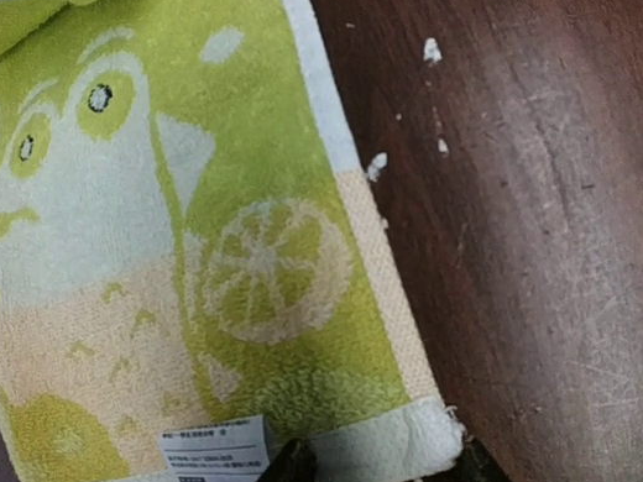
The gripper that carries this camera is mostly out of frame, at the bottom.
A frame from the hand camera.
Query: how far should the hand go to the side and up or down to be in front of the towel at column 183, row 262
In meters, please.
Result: Shift 0.05 metres to the left and 0.04 metres up.
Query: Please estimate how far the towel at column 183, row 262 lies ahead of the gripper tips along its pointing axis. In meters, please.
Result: 0.02 metres ahead.
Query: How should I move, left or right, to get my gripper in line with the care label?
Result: Left, judging by the image.
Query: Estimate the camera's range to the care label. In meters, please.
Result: I'd say 0.09 metres.
